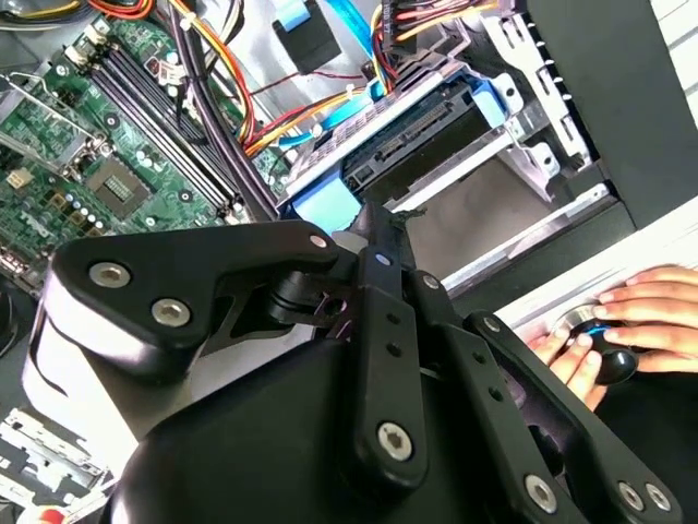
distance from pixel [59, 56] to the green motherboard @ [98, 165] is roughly 7.8 cm
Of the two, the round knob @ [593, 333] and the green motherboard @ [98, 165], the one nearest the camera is the green motherboard.
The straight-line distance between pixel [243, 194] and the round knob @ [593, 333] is 33.8 cm.
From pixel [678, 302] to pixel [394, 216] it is 34.6 cm.
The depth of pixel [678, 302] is 37.1 cm.
